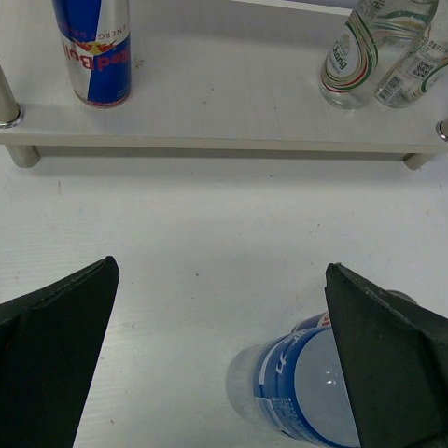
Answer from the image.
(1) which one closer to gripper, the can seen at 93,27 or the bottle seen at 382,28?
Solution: The can.
